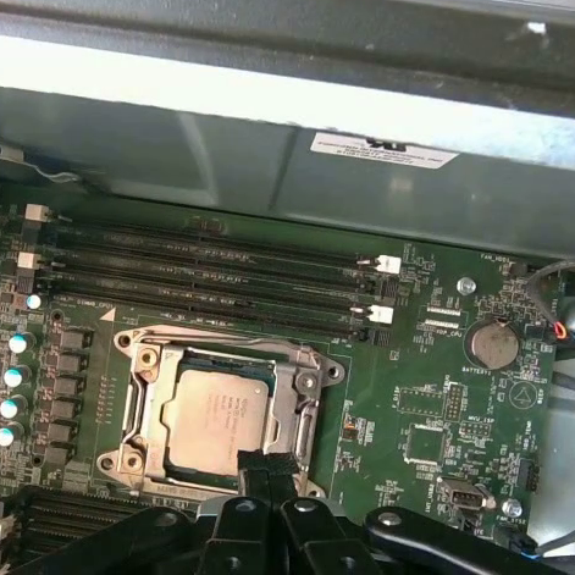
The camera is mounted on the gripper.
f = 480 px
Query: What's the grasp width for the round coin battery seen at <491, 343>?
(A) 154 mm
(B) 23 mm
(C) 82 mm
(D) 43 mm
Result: B
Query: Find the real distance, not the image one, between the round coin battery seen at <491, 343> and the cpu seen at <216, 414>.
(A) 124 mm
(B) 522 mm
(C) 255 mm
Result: A
